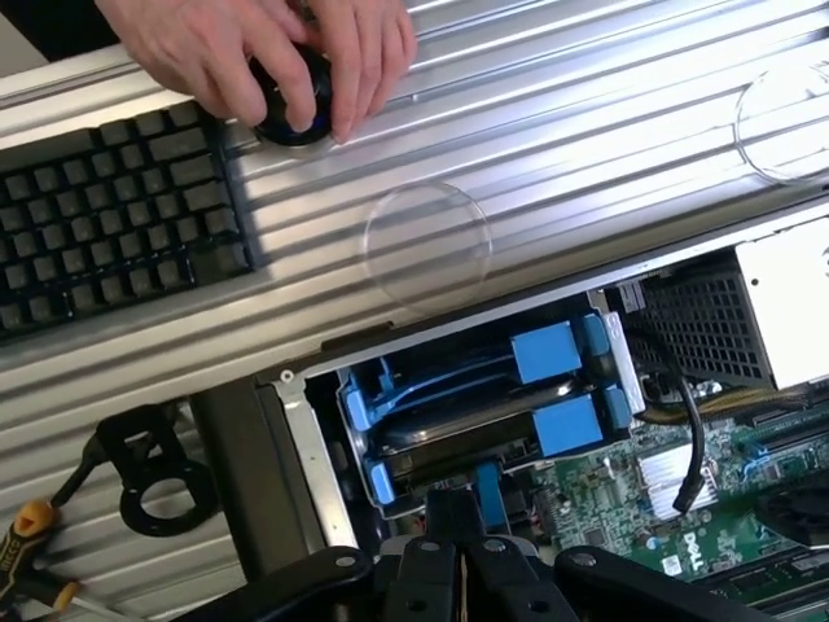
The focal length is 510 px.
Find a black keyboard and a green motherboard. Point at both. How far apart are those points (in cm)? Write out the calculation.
Black keyboard: pixel (119, 217), depth ≈ 33.4 cm
Green motherboard: pixel (600, 498), depth ≈ 35.3 cm
Gap in the image plane ≈ 37.7 cm
Depth gap = 35.3 − 33.4 = 1.9 cm
Distance = √(gap in the image plane² + depth gap²) = √(37.7² + 1.9²) = 37.7 cm
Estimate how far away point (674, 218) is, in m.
0.382
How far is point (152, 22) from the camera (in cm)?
26.9
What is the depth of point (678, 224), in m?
0.382
